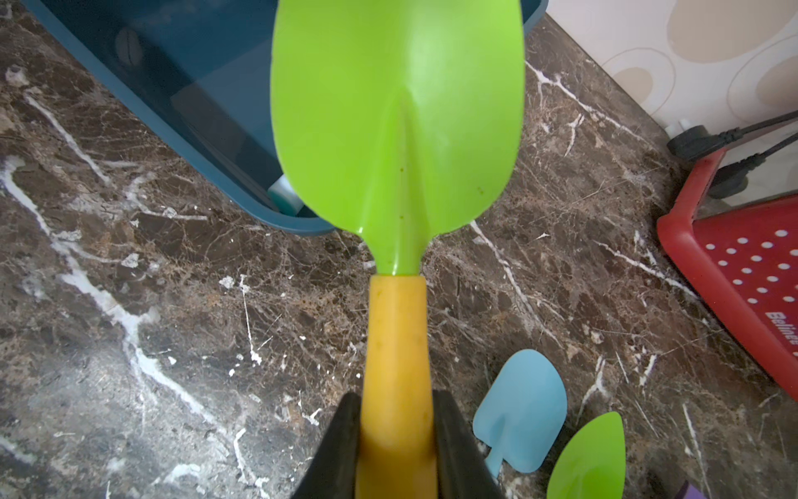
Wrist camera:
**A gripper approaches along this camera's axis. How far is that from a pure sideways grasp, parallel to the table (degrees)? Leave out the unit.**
70

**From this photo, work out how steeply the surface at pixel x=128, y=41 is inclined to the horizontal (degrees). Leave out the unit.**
34

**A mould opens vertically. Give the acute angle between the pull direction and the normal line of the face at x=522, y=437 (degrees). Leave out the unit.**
12

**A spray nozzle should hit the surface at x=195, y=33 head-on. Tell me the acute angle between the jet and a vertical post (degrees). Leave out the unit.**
3

